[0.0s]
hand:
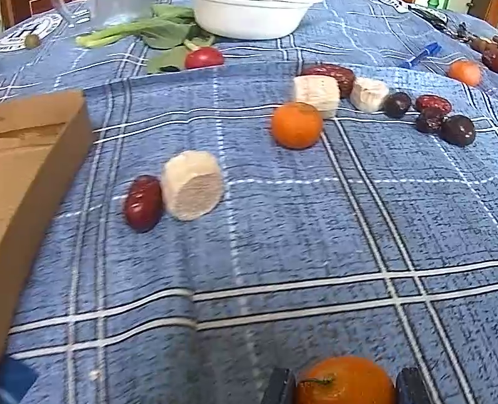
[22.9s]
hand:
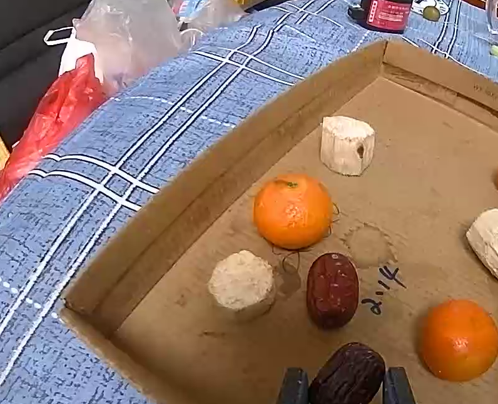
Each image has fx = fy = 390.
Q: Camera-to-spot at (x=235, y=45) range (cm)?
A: 32.8
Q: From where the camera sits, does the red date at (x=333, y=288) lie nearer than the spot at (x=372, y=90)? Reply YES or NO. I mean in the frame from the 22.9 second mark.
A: YES
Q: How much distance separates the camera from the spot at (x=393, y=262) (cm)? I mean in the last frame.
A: 17.2
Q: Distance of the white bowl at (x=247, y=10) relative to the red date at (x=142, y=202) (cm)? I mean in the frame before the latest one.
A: 24.3
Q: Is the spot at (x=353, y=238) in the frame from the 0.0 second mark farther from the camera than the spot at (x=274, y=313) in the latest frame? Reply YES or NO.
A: YES
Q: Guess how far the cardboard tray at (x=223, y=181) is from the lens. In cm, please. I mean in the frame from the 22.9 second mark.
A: 19.2
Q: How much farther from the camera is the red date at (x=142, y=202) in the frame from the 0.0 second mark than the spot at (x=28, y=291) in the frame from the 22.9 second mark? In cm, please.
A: 3.1
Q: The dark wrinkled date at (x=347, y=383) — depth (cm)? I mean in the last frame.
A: 10.5
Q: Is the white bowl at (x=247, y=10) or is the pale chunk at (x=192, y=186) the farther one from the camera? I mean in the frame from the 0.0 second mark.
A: white bowl
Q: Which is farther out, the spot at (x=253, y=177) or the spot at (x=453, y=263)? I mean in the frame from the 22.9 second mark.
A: spot at (x=253, y=177)
